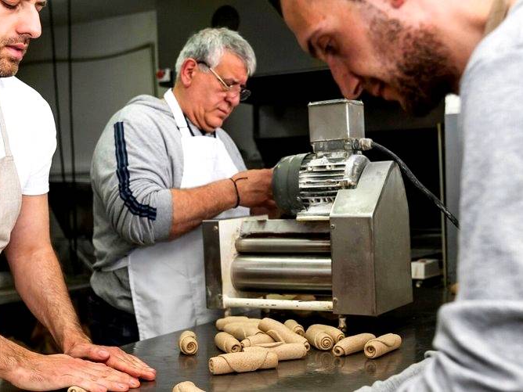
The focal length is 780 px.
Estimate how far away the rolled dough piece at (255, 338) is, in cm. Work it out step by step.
Opposite edges: (240, 343), (272, 338)
True size ~ 6.8 cm
Size in pixels = sqrt((272 - 240)**2 + (343 - 338)**2) = 32 px
Depth = focal length * true size / size in pixels = 780 * 6.8 / 32 = 165.8 cm
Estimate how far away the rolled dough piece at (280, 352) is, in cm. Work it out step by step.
Opposite edges: (243, 350), (308, 350)
True size ~ 13.3 cm
Size in pixels = 308 - 243 = 65 px
Depth = focal length * true size / size in pixels = 780 * 13.3 / 65 = 159.6 cm
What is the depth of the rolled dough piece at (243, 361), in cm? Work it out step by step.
Opposite edges: (208, 367), (278, 356)
True size ~ 13.4 cm
Size in pixels = sqrt((278 - 208)**2 + (367 - 356)**2) = 71 px
Depth = focal length * true size / size in pixels = 780 * 13.4 / 71 = 147.2 cm
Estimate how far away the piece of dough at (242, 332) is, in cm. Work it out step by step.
Opposite edges: (224, 331), (257, 327)
True size ~ 7.7 cm
Size in pixels = sqrt((257 - 224)**2 + (331 - 327)**2) = 33 px
Depth = focal length * true size / size in pixels = 780 * 7.7 / 33 = 182.0 cm
